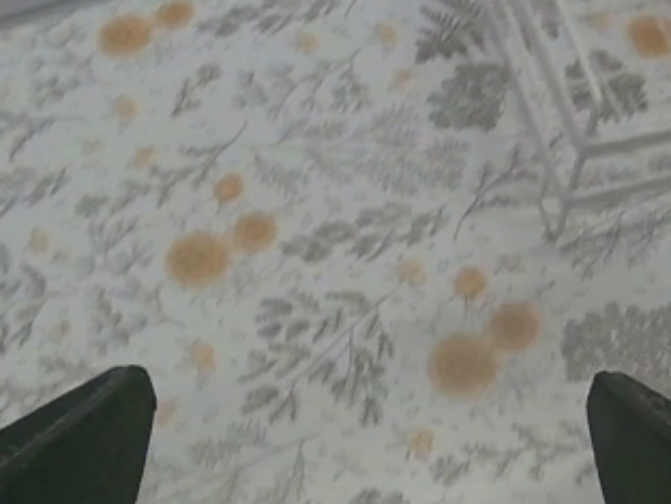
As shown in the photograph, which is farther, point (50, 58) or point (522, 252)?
point (50, 58)

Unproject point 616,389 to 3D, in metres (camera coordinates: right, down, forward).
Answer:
(0.046, 0.022, 0.134)

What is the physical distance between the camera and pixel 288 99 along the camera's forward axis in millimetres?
599

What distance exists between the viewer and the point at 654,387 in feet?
1.576

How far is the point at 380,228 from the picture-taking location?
0.545 m

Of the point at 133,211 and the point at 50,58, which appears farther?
the point at 50,58

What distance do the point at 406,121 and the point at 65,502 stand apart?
19.41 inches

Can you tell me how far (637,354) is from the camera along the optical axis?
490 mm

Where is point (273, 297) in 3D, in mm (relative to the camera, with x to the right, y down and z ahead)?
(-38, 28, 529)

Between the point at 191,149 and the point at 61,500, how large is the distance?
1.611 feet

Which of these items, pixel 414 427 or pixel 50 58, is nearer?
pixel 414 427

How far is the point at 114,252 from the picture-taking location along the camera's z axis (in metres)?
0.554

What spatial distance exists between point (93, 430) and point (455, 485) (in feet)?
1.220

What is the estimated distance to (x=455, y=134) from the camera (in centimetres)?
57.4

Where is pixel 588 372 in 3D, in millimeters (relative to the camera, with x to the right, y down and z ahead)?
(150, 71, 488)

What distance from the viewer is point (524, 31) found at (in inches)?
23.96

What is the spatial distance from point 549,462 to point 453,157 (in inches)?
8.31

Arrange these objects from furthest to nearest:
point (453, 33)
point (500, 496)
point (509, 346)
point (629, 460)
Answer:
point (453, 33) → point (509, 346) → point (500, 496) → point (629, 460)

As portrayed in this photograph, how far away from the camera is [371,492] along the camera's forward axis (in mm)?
468

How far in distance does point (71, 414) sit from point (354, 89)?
1.647 feet

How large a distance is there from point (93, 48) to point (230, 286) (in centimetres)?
22.9

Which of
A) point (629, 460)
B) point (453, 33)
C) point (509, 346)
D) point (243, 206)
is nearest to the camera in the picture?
point (629, 460)

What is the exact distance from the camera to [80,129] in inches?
23.71
